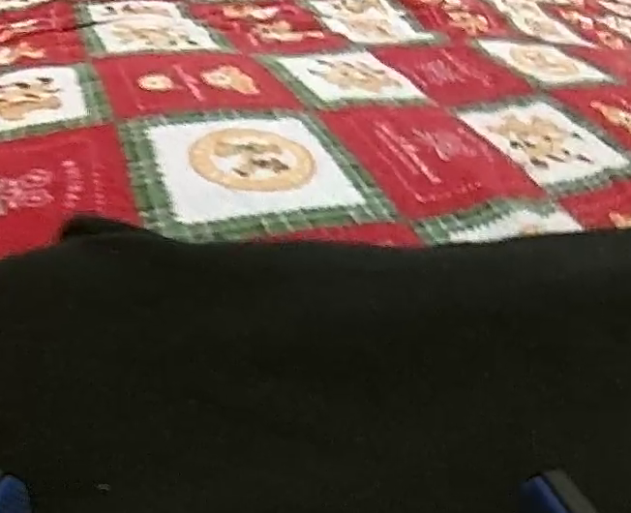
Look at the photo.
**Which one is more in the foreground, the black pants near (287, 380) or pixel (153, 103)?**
the black pants near (287, 380)

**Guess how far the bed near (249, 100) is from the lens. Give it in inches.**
11.4in

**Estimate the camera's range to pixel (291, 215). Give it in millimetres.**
210mm

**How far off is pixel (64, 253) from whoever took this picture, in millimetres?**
147mm

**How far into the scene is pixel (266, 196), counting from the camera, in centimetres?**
21.7cm

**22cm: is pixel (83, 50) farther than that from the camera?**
yes

